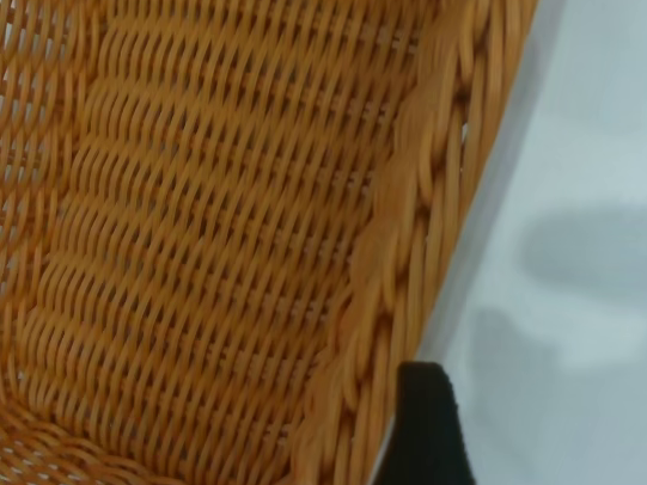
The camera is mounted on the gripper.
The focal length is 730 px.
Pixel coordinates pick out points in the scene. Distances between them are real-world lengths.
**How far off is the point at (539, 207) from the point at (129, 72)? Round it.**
about 15 centimeters

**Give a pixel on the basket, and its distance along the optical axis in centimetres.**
(206, 233), 26 centimeters

